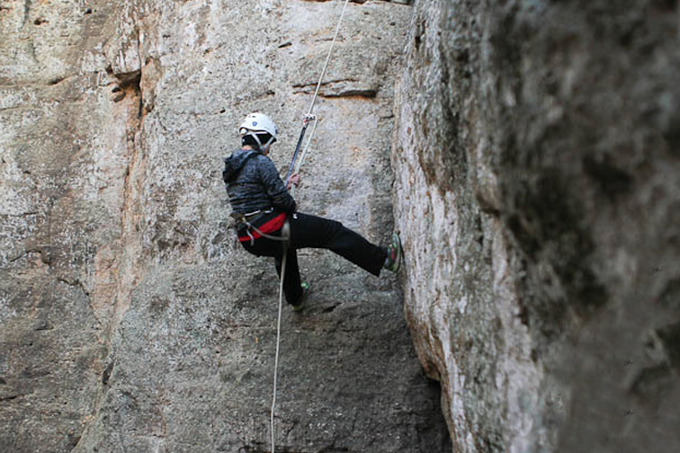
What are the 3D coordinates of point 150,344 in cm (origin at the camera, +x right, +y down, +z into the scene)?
(-137, 85, 494)

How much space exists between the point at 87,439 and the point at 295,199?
7.75 feet

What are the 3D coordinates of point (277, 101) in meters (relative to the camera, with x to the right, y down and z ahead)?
(-0.47, -0.95, 5.12)

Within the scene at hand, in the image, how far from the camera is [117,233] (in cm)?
621

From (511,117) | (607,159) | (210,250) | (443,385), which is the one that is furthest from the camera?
(210,250)

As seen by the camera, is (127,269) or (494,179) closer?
(494,179)

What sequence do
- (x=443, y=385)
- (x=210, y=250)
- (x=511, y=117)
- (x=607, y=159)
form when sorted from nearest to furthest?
(x=607, y=159)
(x=511, y=117)
(x=443, y=385)
(x=210, y=250)

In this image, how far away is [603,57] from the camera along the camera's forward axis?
1.94 meters

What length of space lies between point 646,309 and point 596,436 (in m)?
0.52

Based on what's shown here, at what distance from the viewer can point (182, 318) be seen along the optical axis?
490cm

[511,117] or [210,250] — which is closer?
[511,117]

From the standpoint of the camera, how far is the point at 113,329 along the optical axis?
5.82 m

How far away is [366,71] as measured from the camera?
5.14 meters

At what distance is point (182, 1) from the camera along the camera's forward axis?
5750mm

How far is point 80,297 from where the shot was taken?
20.0 feet

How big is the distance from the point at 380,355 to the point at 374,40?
2.42m

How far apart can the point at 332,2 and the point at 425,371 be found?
2960 mm

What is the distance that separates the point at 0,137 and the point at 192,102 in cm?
252

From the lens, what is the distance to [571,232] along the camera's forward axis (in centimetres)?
222

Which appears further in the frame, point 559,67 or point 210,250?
point 210,250

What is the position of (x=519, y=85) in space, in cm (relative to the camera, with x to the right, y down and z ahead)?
(61, -48, 231)

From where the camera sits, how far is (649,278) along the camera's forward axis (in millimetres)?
2044

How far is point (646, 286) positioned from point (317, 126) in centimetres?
330
